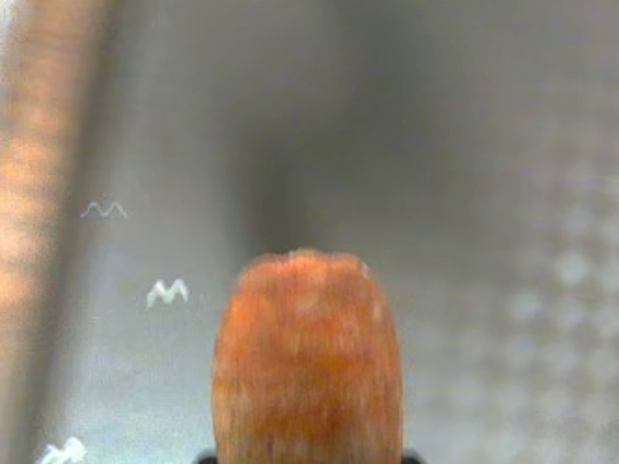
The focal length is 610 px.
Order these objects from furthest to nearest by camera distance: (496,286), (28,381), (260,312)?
(496,286), (28,381), (260,312)

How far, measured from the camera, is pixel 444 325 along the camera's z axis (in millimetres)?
227

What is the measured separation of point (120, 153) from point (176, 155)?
0.066 ft

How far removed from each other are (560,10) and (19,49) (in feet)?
0.688

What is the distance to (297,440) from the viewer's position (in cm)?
7.4

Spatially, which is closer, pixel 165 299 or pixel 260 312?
pixel 260 312

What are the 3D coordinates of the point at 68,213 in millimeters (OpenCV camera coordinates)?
(-86, -6, 216)

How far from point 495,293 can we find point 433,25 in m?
0.108

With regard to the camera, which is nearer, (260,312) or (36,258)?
(260,312)

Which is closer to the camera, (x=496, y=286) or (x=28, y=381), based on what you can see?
(x=28, y=381)

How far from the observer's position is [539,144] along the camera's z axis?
24.2 cm

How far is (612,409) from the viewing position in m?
0.230

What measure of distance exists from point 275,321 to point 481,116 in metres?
0.187

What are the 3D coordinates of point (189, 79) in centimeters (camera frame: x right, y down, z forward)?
(-4.5, -5.6, 22.9)

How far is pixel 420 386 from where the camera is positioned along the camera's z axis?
8.76 inches

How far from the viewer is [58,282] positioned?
8.34 inches

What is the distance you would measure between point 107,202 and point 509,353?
0.524 ft

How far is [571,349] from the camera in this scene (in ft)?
0.761

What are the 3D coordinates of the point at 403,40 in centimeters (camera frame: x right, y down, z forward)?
(3.7, -7.4, 24.1)

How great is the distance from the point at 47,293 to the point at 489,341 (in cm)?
16.3

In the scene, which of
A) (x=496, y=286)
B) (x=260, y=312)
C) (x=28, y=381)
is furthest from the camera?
(x=496, y=286)

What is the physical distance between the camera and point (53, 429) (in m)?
0.204

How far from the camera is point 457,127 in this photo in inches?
9.41
